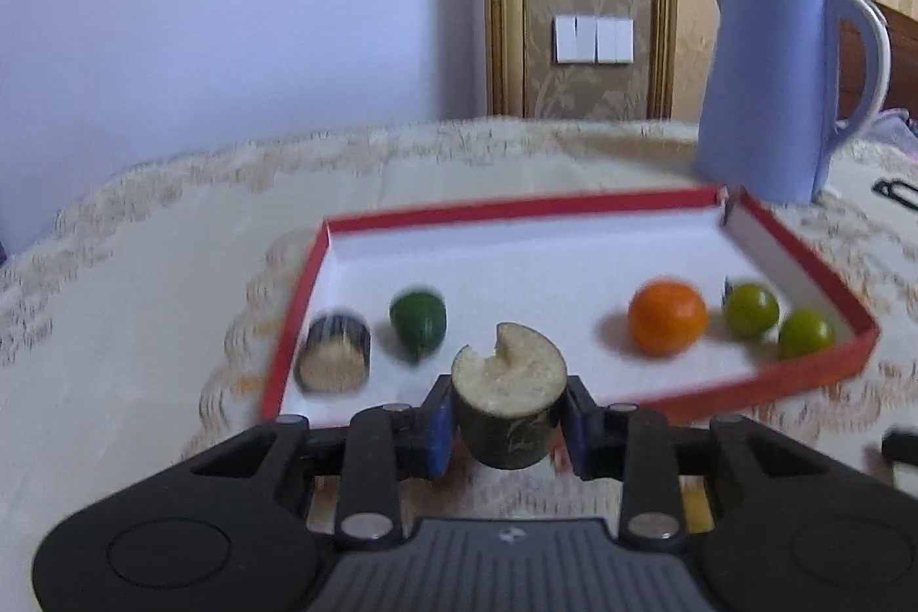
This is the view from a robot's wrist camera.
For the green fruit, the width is 29 mm.
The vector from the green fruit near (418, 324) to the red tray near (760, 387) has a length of 170 mm.
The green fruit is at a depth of 241 mm.
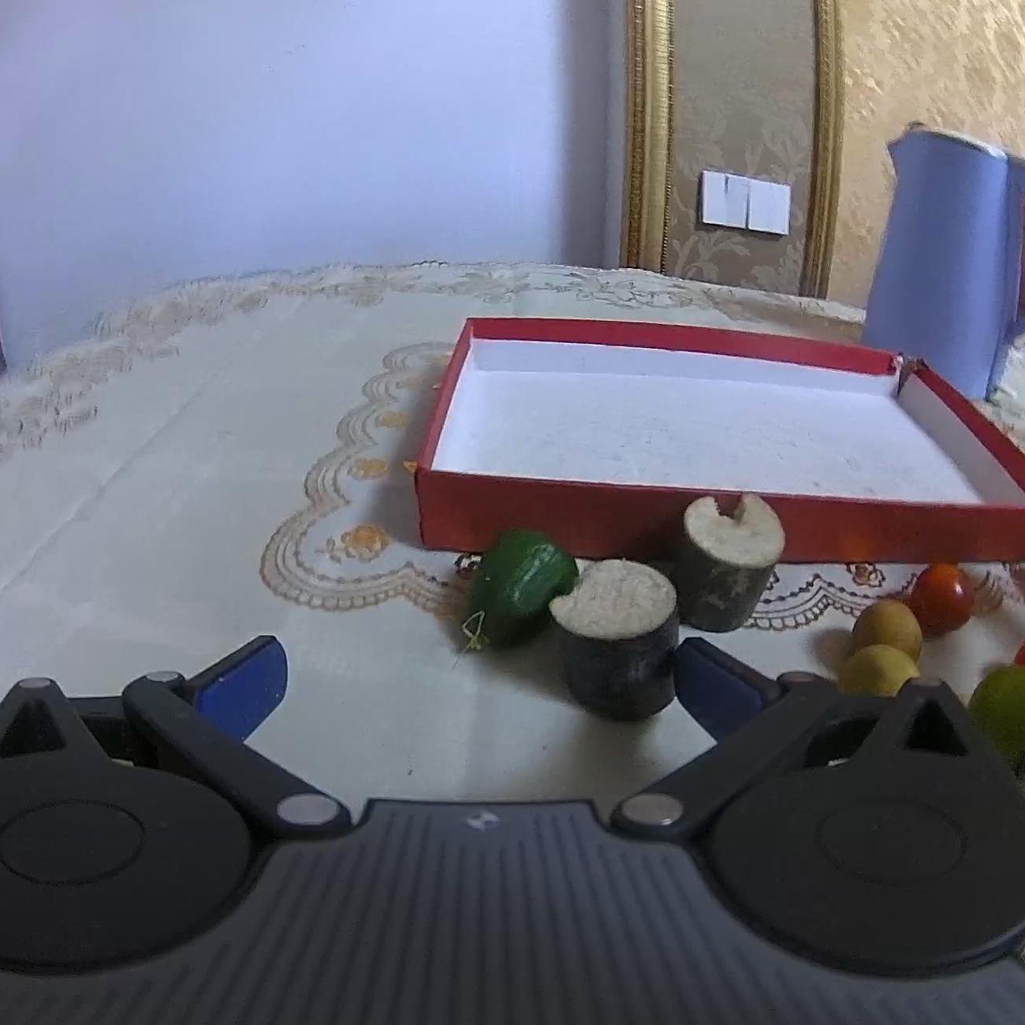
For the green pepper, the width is 26 mm.
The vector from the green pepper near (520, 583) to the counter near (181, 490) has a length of 176 mm.
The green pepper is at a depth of 167 mm.
